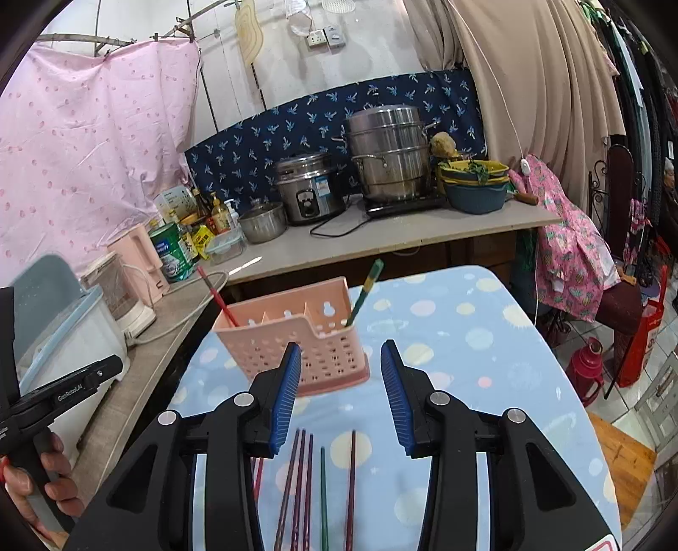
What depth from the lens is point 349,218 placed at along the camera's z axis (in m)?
0.939

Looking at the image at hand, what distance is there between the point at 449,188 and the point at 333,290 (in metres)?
0.613

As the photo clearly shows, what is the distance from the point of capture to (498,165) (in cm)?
69.3

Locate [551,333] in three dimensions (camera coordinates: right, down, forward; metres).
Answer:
(1.017, 0.236, 0.953)

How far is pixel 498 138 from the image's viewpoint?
847mm

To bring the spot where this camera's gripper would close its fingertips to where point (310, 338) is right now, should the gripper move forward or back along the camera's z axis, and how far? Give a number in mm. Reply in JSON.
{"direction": "forward", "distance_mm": 189}

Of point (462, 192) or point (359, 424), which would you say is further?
point (462, 192)

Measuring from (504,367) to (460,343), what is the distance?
0.083 metres

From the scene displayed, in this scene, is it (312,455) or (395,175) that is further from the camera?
(395,175)

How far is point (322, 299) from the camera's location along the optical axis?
362 mm

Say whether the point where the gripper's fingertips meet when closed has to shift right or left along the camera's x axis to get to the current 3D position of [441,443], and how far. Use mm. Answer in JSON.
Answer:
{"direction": "right", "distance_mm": 26}

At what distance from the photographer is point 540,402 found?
23.9 cm

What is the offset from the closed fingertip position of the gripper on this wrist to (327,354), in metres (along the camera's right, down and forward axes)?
(-0.018, 0.055, 0.207)

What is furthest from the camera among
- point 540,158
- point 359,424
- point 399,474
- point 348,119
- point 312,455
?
point 540,158

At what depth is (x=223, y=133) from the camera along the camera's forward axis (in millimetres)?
1016

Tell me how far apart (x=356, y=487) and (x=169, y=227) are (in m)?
0.924

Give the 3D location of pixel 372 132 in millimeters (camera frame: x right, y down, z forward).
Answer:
(98, -475, 715)

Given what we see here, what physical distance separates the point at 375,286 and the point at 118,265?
692 millimetres

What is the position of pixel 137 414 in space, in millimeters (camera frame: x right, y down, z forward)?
(-360, 229, 316)

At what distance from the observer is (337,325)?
383mm

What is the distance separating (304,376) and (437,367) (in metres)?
0.191

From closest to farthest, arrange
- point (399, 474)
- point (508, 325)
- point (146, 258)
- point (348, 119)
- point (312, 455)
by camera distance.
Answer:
point (399, 474) < point (312, 455) < point (508, 325) < point (146, 258) < point (348, 119)

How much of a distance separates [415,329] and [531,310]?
0.779 meters

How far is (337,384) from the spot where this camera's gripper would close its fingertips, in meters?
0.260

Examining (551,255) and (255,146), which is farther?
(255,146)

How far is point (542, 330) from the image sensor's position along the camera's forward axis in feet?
3.192

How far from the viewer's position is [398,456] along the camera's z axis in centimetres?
25.5
